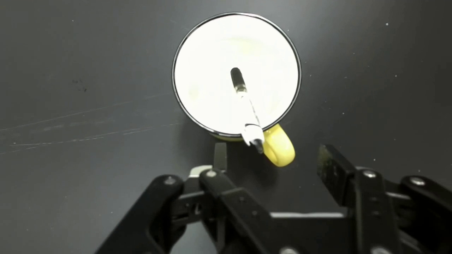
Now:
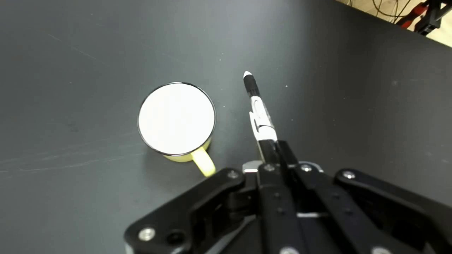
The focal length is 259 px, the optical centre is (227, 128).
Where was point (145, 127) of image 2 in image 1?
[186, 87]
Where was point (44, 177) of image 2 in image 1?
[46, 154]
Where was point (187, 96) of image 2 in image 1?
[254, 37]
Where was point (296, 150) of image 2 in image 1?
[399, 126]
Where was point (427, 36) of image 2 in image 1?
out of view
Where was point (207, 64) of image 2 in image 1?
out of view
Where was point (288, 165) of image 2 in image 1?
on the gripper
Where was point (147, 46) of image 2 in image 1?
out of view
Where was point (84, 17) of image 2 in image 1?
out of view
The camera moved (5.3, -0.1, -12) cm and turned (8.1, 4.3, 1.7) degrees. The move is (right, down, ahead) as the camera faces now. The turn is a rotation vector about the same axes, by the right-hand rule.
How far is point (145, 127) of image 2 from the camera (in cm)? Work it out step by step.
Match in image 1: (186, 87)
Lens distortion: small
Without the rotation = (186, 87) rotated by (-8.1, -4.3, -1.7) degrees = (166, 125)
Shift in x = 166 - 145 = 21 px
Pixels from centre = 166 - 227 = -61 px
Depth = (focal length * move right - pixels from centre * move ahead) / shift = (259 * 5.3 - (-61) * (-12)) / 21 = (1372.7 - 732) / 21 = 640.7 / 21 = 30.5 cm
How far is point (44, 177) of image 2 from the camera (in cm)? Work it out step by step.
Match in image 1: (46, 154)
Lens distortion: small
Without the rotation = (46, 154) rotated by (-8.1, -4.3, -1.7) degrees = (11, 201)
Shift in x = 11 - 44 = -33 px
Pixels from centre = 11 - 227 = -216 px
Depth = (focal length * move right - pixels from centre * move ahead) / shift = (259 * 5.3 - (-216) * (-12)) / (-33) = (1372.7 - 2592) / (-33) = -1219.3 / (-33) = 36.9 cm
